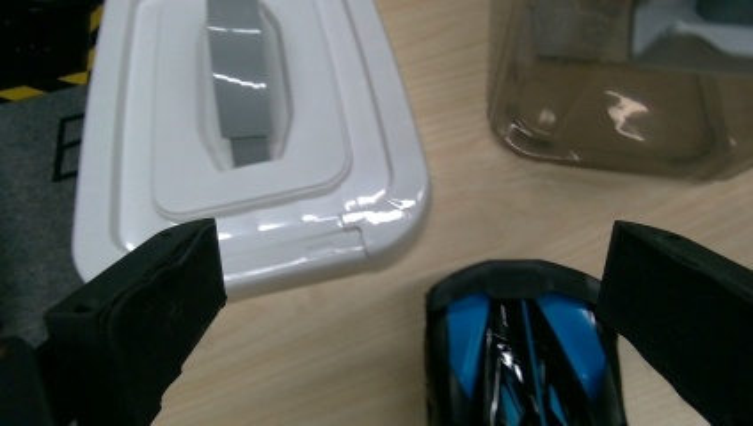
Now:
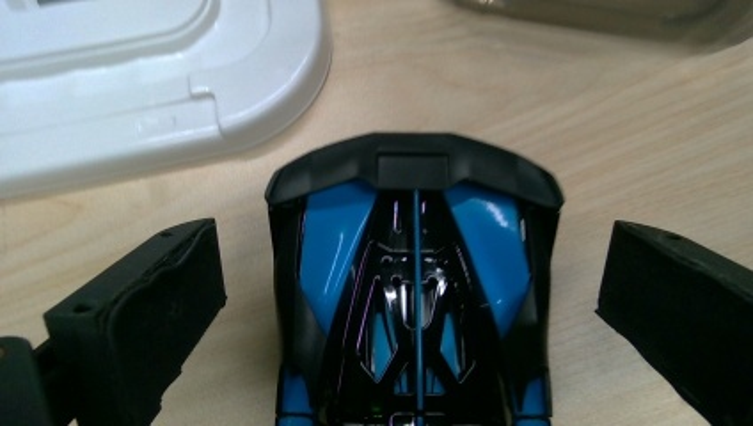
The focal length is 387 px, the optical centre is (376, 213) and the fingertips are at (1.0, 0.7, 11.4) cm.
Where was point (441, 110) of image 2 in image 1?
[515, 232]
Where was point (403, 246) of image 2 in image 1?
[511, 337]
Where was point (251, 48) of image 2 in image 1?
[381, 193]
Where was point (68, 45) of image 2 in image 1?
[253, 193]
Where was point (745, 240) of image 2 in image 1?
out of view
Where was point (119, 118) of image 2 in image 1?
[292, 244]
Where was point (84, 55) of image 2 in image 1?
[263, 201]
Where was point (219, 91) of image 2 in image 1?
[363, 225]
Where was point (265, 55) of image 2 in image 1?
[393, 198]
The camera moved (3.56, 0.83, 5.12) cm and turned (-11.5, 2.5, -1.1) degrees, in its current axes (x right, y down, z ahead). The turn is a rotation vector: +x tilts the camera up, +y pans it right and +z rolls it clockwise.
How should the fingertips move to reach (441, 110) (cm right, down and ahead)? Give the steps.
Match in image 1: (515, 232)
Lens distortion: small
Corrected for the turn = (515, 232) rotated by (11.5, -2.5, 1.1) degrees = (498, 157)
Parallax in x = 498 − 441 = 57 px
Pixels from centre = 498 − 376 = 122 px
Depth = (focal length × move right − pixels from centre × move ahead) ÷ parallax = (387 × 3.56 − 122 × 5.12) ÷ 57 = (1377.72 − 624.64) ÷ 57 = 753.08 ÷ 57 = 13.2 cm
Right of the camera = (x − centre x) × depth ÷ focal length = (441 − 376) × 13.2 ÷ 387 = 2.2 cm
Down from the camera = (y − centre y) × depth ÷ focal length = (110 − 213) × 13.2 ÷ 387 = -3.5 cm
Offset = (right, down, depth) − fingertips = (2.2, -3.5, 13.2) − (1.0, 0.7, 11.4) = (1.2, -4.2, 1.8) cm
Is that point where the fingertips would close? no
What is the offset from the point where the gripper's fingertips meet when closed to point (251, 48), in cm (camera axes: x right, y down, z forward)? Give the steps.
Match in image 1: (381, 193)
Lens distortion: small
Corrected for the turn = (381, 193) rotated by (11.5, -2.5, 1.1) degrees = (365, 113)
Parallax in x = 365 − 251 = 114 px
Pixels from centre = 365 − 376 = -11 px
Depth = (focal length × move right − pixels from centre × move ahead) ÷ parallax = (387 × 3.56 − (-11) × 5.12) ÷ 114 = (1377.72 − (-56.32)) ÷ 114 = 1434.04 ÷ 114 = 12.6 cm
Right of the camera = (x − centre x) × depth ÷ focal length = (251 − 376) × 12.6 ÷ 387 = -4.1 cm
Down from the camera = (y − centre y) × depth ÷ focal length = (48 − 213) × 12.6 ÷ 387 = -5.4 cm
Offset = (right, down, depth) − fingertips = (-4.1, -5.4, 12.6) − (1.0, 0.7, 11.4) = (-5.1, -6.1, 1.2) cm
Is that point where the fingertips would close? no
